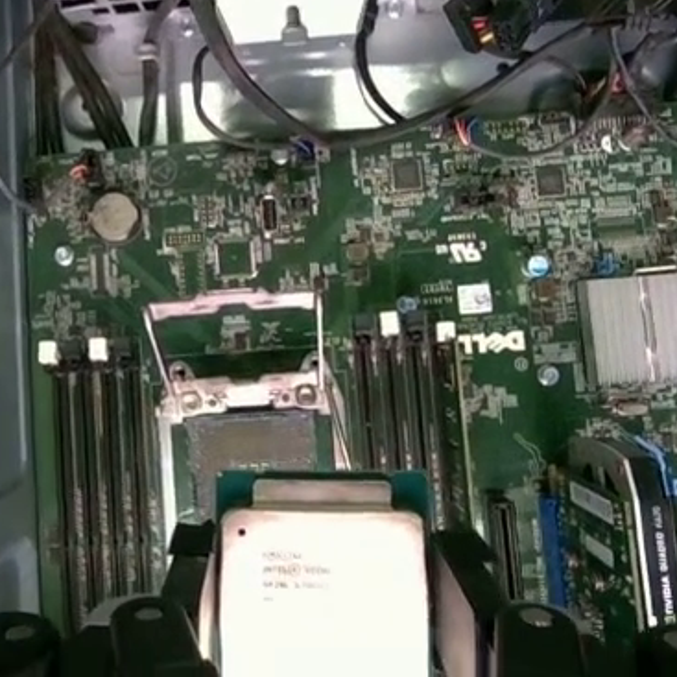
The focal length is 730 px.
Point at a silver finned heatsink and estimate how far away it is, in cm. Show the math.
Position in the image: (644, 325)
Edge pixels: (638, 275), (653, 384)
Size in pixels = √((653 - 638)² + (384 - 275)²) = 110 px
True size ≈ 4.3 cm
Distance from the camera = focal length · true size / size in pixels = 730 · 4.3 / 110 = 28.5 cm
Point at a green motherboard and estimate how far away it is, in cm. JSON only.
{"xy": [432, 307], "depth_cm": 29.8}
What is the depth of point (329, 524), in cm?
14.5
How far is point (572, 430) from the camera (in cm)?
28.9
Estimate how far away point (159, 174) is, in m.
0.311
